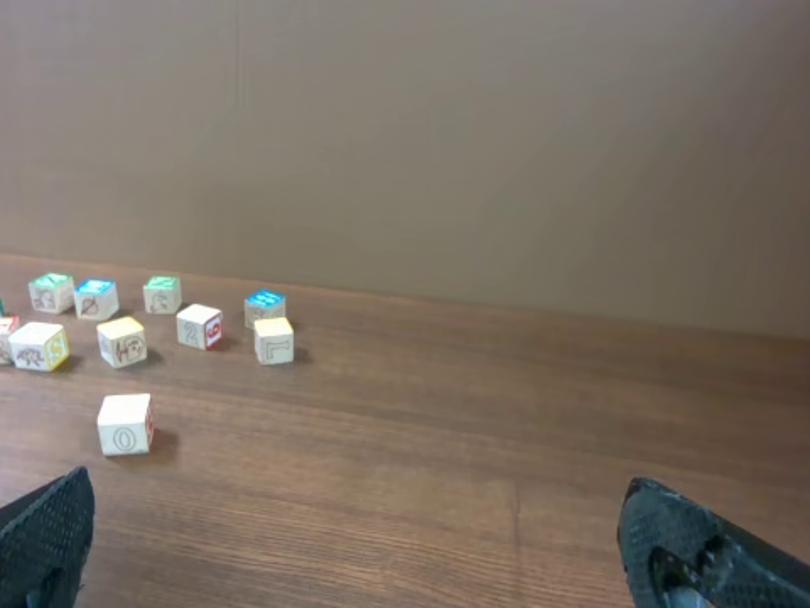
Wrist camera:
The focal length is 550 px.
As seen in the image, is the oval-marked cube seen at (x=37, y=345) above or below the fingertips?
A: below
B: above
B: above

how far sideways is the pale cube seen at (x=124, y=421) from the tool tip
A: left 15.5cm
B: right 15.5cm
A: left 15.5cm

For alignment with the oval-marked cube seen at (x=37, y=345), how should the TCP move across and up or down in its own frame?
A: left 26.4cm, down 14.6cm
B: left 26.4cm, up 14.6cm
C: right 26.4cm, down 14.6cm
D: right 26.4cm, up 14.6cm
A: left 26.4cm, down 14.6cm

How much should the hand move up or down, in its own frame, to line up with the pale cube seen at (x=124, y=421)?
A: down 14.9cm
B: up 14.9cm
A: down 14.9cm

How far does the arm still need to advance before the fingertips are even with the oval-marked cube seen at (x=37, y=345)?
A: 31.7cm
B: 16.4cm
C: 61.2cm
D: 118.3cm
A: 31.7cm

